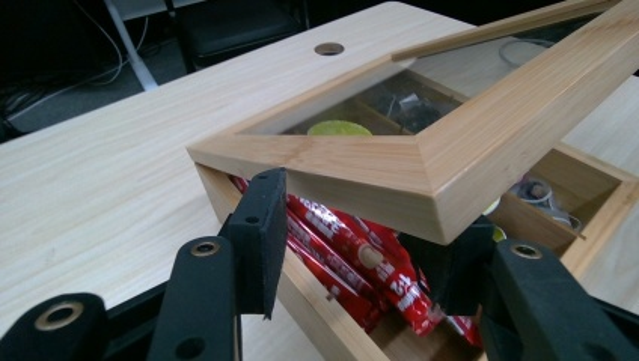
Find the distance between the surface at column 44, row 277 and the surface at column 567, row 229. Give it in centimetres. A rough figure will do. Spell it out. Thirty-nine centimetres.
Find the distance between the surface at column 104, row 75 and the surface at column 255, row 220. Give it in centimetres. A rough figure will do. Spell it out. Two hundred seventeen centimetres.
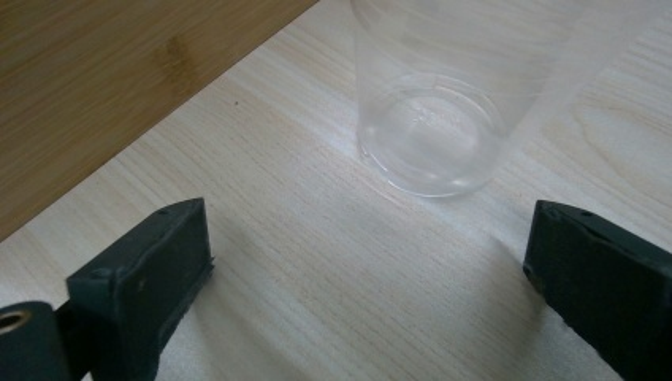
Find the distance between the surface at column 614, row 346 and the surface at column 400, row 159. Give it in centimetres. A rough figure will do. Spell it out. Six centimetres.
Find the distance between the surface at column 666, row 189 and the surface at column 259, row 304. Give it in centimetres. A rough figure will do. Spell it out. Thirteen centimetres.
